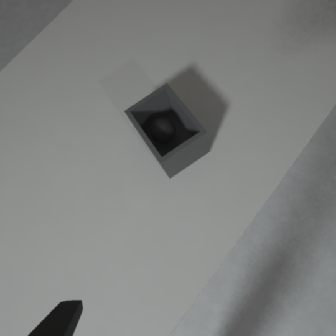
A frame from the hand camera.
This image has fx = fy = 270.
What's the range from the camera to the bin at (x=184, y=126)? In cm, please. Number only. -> 42.2
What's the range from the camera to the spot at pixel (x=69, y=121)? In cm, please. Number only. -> 47.4
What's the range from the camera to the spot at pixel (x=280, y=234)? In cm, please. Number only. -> 107.6
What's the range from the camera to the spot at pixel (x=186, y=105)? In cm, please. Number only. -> 43.8
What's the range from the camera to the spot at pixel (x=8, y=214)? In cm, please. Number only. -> 43.4
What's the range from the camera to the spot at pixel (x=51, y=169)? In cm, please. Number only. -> 44.7
